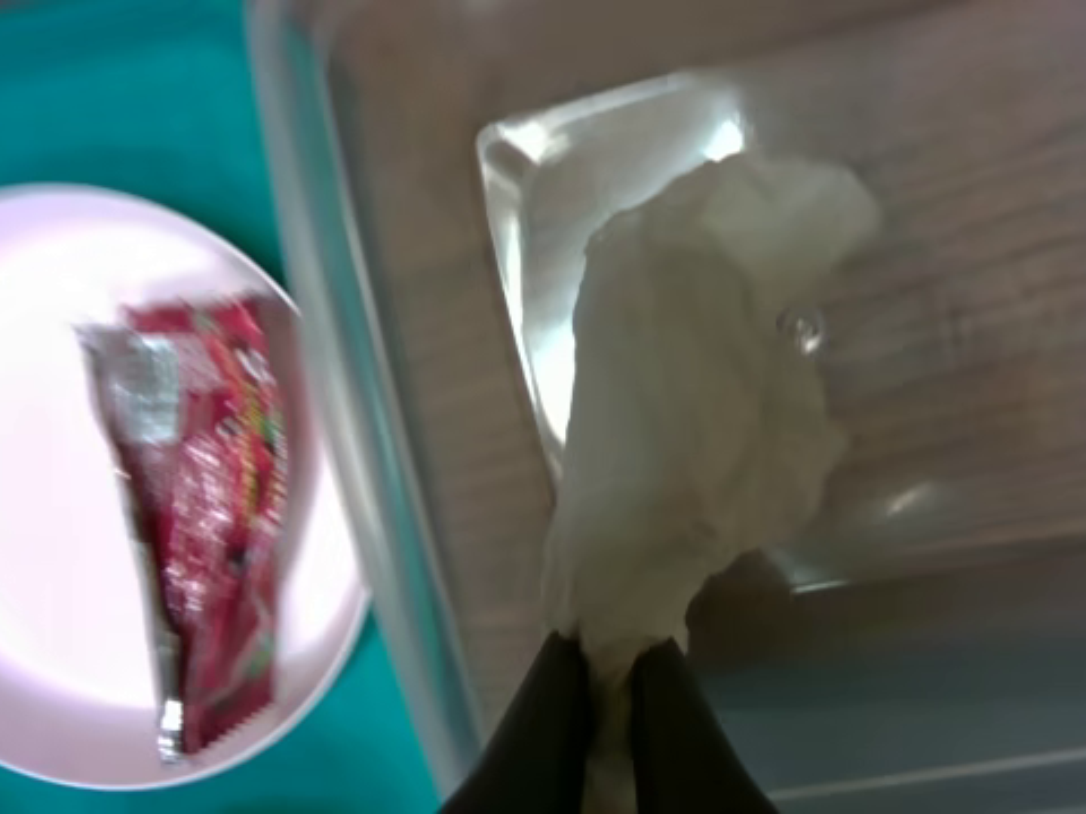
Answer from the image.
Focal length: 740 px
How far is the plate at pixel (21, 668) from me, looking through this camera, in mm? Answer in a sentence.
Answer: The plate at pixel (21, 668) lies at roughly 246 mm from the camera.
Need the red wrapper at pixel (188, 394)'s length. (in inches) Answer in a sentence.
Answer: Judging from the image, the red wrapper at pixel (188, 394) is about 5.1 in long.
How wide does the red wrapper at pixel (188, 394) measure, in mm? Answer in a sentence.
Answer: Edge to edge, the red wrapper at pixel (188, 394) spans 42 mm.
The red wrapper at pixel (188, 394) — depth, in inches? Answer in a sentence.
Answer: Relative to the camera, the red wrapper at pixel (188, 394) sits at a depth of 8.6 in.
